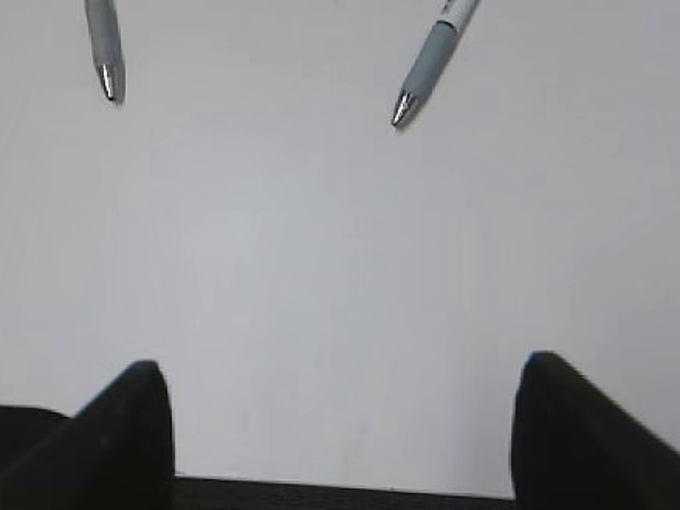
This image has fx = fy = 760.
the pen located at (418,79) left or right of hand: Right
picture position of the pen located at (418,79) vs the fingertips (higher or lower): Higher
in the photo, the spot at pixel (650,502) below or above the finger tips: Below
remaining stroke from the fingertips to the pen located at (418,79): 244 mm
